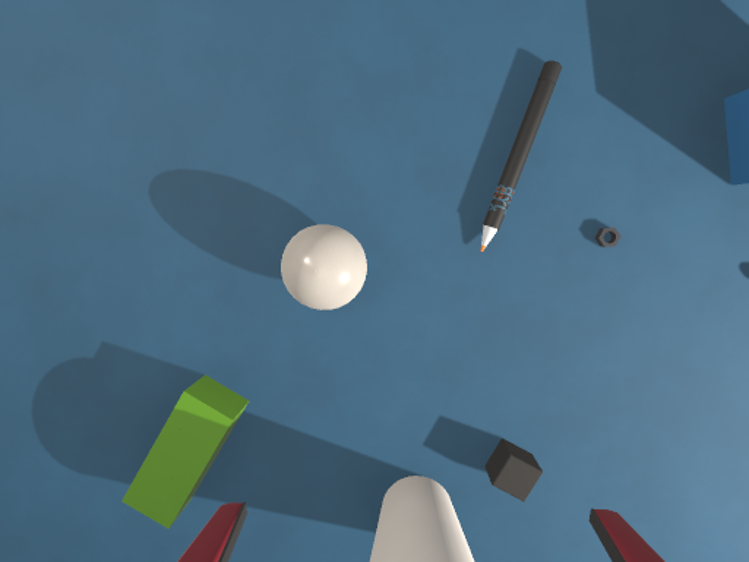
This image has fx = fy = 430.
<question>Is the nut located at the right of the gripper, in this picture? (Y/N)</question>
<answer>Y</answer>
<question>Where along the depth axis is the ball, counting from the camera? Tell me briefly.</question>
<answer>The estimated depth of the ball from the camera is 0.261 m.</answer>
<question>hmm, the marker... left of my hand or right? Tell me briefly.</question>
<answer>Relative to the end effector, the marker falls on the right.</answer>
